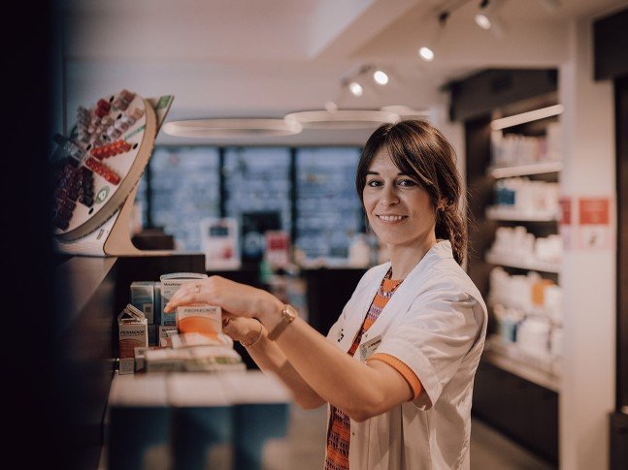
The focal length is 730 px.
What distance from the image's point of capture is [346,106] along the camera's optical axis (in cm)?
779

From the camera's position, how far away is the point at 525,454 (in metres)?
5.58

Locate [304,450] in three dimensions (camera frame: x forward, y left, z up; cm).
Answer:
(557, 7, -165)

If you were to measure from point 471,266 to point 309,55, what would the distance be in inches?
120

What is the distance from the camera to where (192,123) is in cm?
667

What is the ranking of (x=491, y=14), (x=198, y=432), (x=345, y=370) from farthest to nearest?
(x=491, y=14) → (x=345, y=370) → (x=198, y=432)

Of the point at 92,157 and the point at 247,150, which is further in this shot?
the point at 247,150

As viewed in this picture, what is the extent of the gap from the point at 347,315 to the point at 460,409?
0.46 m

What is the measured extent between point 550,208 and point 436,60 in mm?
1963

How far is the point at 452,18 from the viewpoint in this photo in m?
4.63

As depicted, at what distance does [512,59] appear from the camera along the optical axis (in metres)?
4.81

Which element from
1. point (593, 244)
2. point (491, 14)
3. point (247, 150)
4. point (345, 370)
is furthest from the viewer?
point (247, 150)

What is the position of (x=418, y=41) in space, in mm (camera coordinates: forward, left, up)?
(4652, -670, 1241)

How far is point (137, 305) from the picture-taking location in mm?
1453

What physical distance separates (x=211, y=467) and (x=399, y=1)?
2.83 meters

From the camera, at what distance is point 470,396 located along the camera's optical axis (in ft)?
5.70

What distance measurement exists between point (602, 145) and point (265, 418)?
4069mm

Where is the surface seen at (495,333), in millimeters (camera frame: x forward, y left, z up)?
(6795, -1696, -925)

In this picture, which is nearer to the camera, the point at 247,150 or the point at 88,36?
the point at 88,36

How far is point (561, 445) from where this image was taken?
4834 millimetres

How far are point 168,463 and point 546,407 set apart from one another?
4687 millimetres

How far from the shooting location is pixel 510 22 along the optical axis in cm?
477

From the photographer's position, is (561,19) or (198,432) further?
(561,19)
